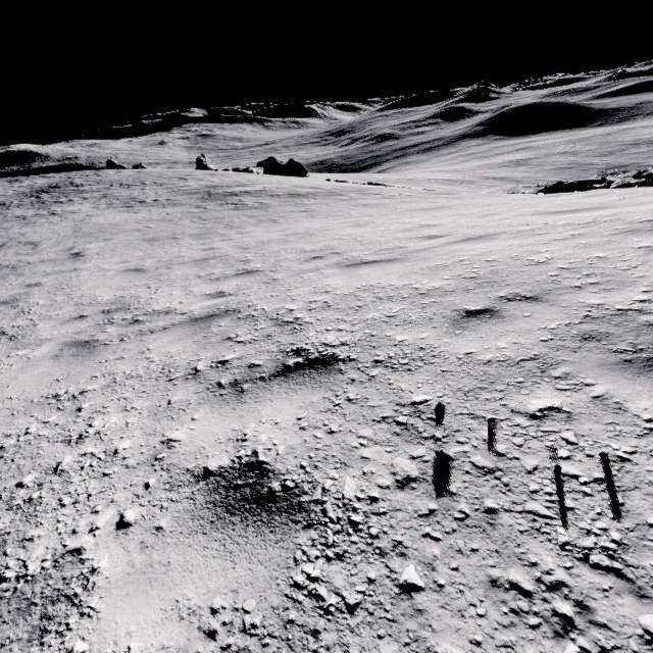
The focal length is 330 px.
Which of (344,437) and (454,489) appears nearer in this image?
(454,489)

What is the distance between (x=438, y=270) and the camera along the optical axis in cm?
365

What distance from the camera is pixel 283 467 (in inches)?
63.7

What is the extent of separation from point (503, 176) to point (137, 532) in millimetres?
69276

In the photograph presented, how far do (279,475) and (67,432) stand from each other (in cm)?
186

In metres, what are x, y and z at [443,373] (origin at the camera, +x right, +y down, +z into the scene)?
(0.71, 0.29, 1.97)

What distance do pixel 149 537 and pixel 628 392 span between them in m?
2.28

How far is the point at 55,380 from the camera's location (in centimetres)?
333

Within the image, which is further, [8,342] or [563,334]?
[8,342]

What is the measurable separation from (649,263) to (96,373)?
502cm

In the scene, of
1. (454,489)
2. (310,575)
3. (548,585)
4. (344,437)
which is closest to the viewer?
(548,585)

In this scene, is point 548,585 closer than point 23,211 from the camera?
Yes

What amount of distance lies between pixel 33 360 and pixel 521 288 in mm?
5444

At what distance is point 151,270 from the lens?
7547 mm

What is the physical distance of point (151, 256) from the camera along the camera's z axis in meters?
9.07

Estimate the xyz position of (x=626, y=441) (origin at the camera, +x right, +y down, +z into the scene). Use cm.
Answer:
(120, 46, 130)

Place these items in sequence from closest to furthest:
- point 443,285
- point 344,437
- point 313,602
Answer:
point 313,602, point 344,437, point 443,285

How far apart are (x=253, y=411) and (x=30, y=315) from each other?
6084 millimetres

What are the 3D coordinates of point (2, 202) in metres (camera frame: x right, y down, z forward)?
(-29.46, -11.27, 29.69)

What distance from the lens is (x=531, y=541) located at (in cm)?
108

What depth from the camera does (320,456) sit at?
162 cm

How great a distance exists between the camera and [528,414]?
1.54 meters

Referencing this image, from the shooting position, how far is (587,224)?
4.14 metres
